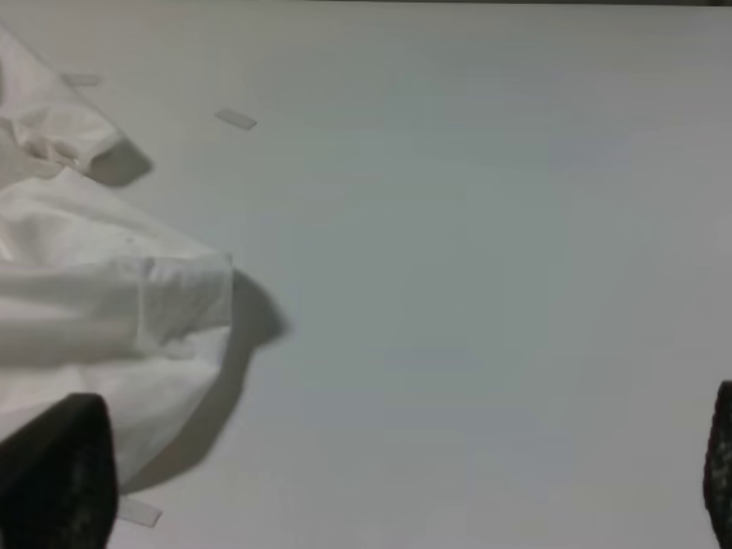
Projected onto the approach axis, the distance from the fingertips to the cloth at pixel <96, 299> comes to 28 centimetres.
